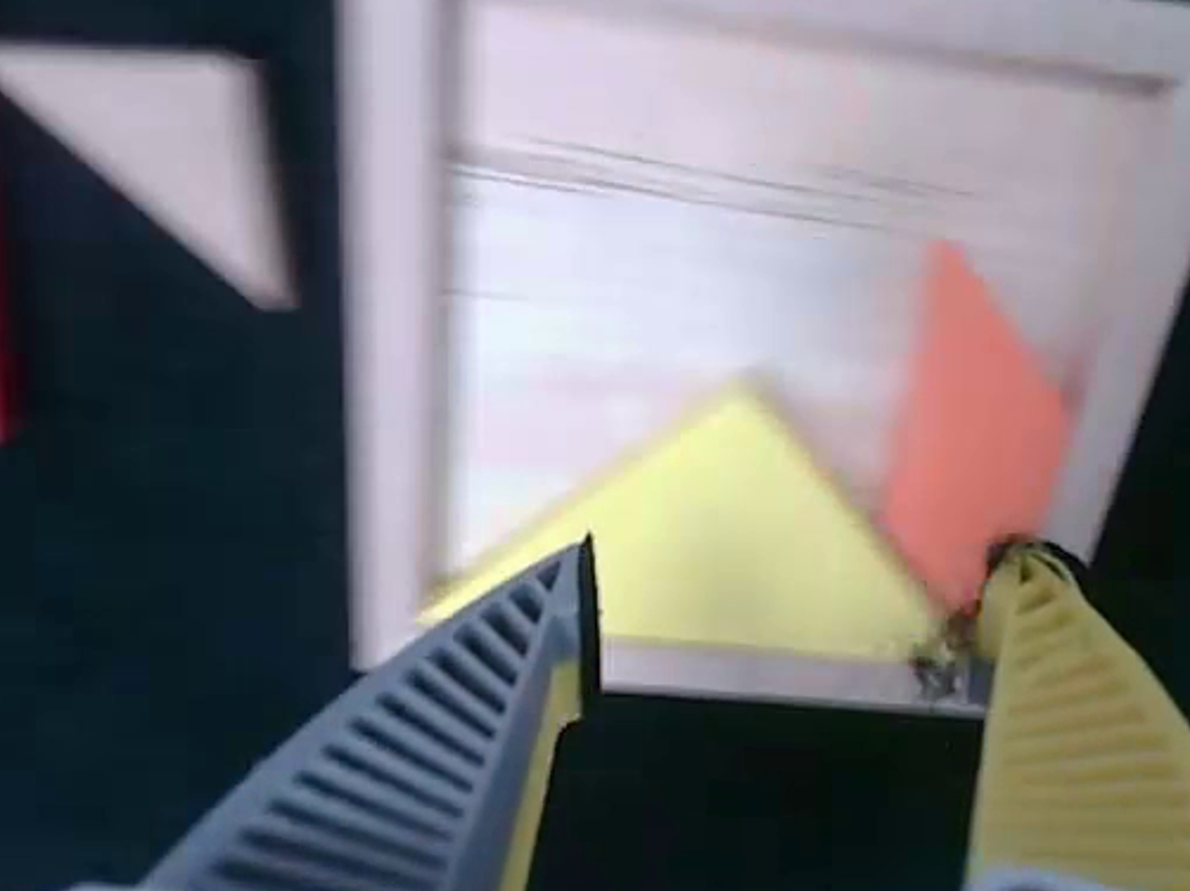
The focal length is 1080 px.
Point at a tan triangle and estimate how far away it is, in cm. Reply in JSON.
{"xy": [157, 131], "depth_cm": 14.6}
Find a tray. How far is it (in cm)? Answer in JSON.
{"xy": [397, 290], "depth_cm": 15.6}
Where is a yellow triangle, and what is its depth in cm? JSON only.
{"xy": [707, 536], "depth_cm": 17.4}
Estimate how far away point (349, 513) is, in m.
0.173
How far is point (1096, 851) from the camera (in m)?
0.083
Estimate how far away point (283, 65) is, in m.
0.143
